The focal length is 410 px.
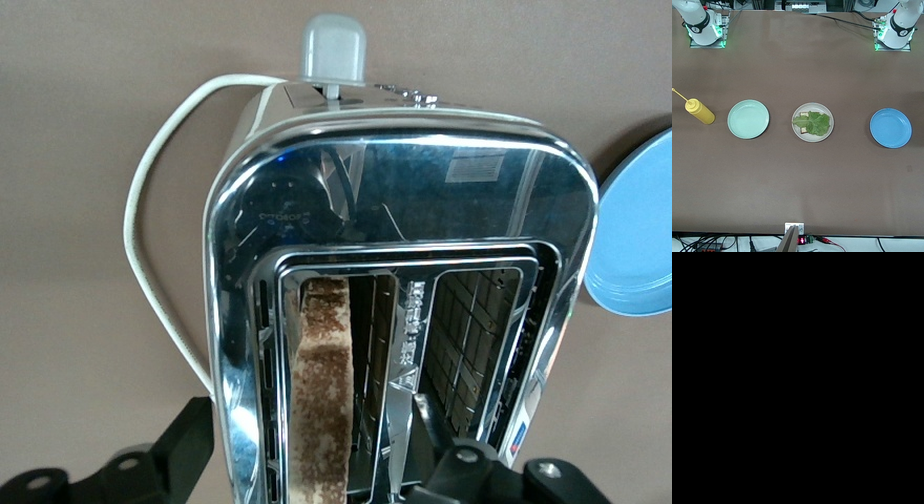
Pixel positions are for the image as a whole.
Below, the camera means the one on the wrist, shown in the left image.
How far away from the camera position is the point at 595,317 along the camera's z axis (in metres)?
0.43

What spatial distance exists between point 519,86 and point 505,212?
214 millimetres

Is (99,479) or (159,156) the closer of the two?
(99,479)

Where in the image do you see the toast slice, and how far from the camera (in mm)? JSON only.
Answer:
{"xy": [320, 409], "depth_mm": 125}

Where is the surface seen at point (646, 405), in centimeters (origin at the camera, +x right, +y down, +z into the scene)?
(39.8, 19.4, 52.4)

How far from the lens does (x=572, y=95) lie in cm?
31.8

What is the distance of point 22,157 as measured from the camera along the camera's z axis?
0.27 metres

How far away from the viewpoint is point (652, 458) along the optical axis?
0.58 m

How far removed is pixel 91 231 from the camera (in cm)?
29.9

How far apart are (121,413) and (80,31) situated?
12.57 inches

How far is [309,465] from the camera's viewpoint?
0.411ft

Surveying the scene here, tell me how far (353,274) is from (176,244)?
0.22 metres

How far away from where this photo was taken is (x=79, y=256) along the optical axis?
30.6 centimetres

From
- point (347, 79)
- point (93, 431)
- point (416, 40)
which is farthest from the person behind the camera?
point (93, 431)

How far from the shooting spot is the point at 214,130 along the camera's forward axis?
282 millimetres

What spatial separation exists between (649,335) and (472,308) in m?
0.41

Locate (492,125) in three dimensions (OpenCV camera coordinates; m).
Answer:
(0.051, -0.044, 0.134)

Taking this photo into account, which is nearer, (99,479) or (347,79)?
(99,479)
